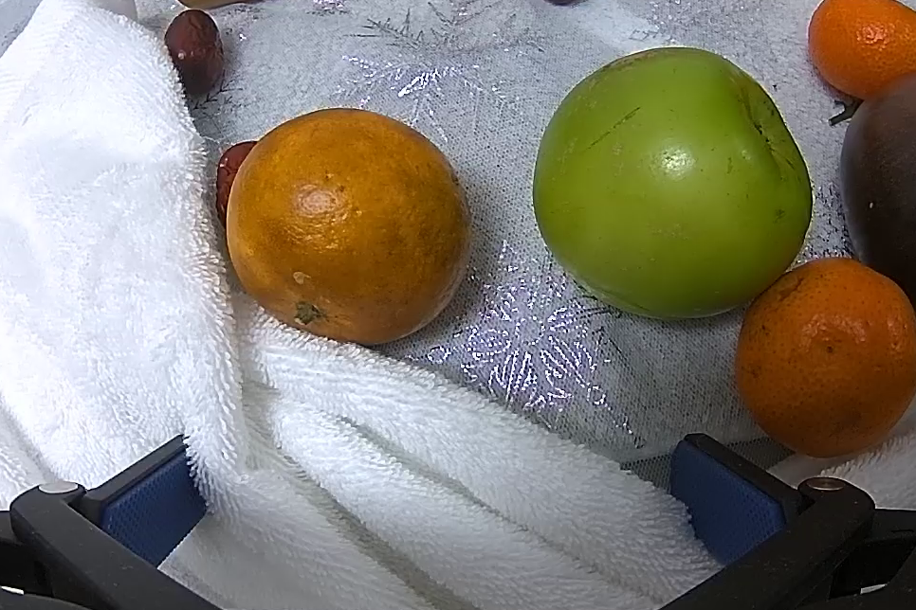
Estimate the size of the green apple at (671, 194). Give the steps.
Physical size ~ 5.5 cm
Edges: (607, 65), (728, 308)
Size in the image = sqrt((728 - 607)**2 + (308 - 65)**2) = 271 px
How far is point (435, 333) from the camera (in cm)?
16.5
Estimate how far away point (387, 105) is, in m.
0.198
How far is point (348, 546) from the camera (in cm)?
13.2
